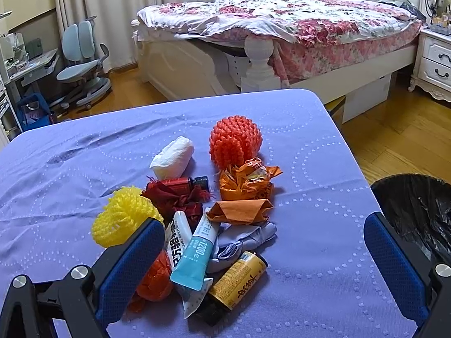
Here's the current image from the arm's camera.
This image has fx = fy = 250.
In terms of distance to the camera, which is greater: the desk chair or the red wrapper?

The desk chair.

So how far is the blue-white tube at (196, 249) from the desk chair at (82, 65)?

About 2.478 m.

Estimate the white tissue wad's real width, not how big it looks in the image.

About 0.037 m.

